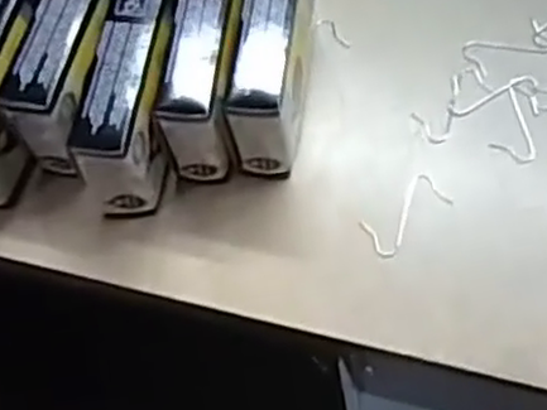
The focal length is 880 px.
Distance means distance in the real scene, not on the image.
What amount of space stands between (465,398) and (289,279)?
0.237 ft

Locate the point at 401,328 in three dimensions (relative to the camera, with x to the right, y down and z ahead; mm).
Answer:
(44, 43, 309)

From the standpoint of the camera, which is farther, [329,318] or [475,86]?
[475,86]

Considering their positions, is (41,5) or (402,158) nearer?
(41,5)

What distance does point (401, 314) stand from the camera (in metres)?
0.310

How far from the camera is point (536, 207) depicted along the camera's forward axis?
0.324 metres

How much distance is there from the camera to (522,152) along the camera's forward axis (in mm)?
332

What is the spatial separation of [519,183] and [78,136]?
0.531 ft

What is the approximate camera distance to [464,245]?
0.320m

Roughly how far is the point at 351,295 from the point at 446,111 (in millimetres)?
84

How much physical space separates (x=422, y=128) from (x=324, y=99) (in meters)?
0.040

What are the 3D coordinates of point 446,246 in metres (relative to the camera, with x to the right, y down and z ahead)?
(0.063, 0.015, 0.320)

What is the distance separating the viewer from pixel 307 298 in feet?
1.023

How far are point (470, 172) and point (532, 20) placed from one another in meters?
0.075

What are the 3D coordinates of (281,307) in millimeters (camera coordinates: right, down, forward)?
(3, 35, 310)

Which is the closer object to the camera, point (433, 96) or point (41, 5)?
point (41, 5)

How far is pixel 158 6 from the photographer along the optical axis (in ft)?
0.984

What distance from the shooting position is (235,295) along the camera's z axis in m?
0.313

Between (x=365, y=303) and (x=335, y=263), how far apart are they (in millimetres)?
18

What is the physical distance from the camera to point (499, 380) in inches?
11.97

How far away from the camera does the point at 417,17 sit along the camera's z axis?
1.173 feet
